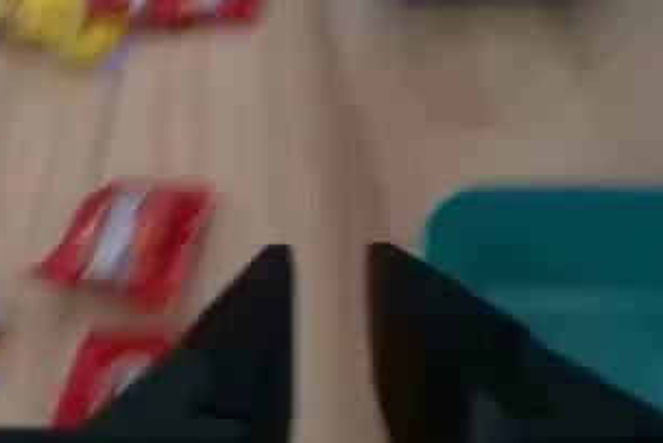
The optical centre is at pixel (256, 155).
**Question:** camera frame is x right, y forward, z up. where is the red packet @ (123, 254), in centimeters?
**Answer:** (-5.7, 30.6, -4.3)

